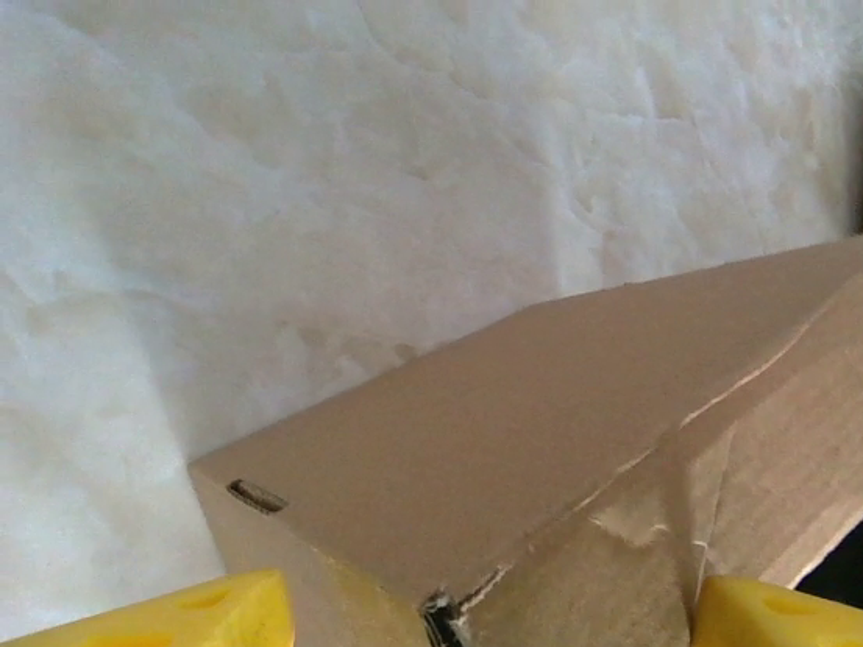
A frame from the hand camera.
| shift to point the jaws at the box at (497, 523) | right: 0.0 cm, up: 1.6 cm |
